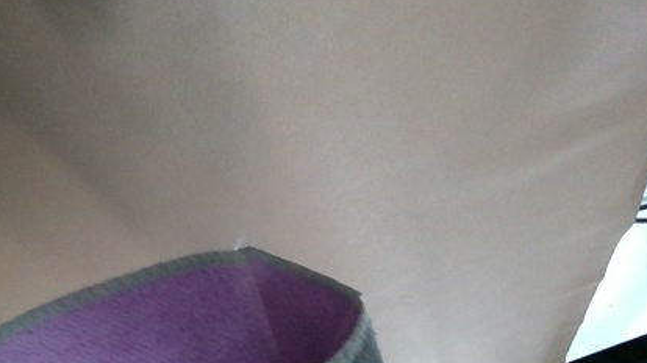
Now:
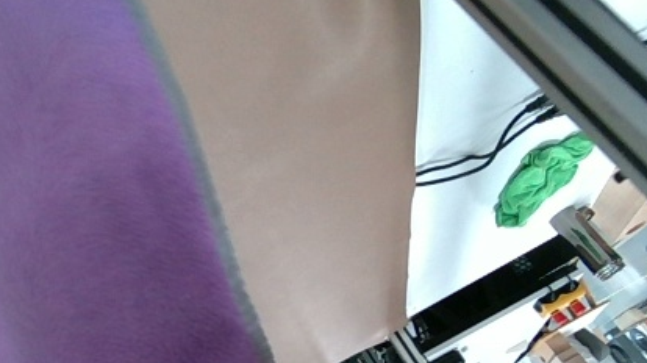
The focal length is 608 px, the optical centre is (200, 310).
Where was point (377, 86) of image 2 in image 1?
[632, 98]
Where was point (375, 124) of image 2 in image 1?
[611, 146]
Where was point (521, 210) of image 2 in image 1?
out of view
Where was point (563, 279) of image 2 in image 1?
out of view
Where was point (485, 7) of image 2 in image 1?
out of view
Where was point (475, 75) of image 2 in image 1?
out of view
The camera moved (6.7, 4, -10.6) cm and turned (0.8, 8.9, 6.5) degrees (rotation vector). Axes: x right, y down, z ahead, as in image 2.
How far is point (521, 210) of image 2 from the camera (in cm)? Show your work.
In image 1: out of view, so can't triangulate
Depth ≈ 112.7 cm
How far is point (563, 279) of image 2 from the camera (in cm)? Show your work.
In image 1: out of view, so can't triangulate
Depth ≈ 199.9 cm
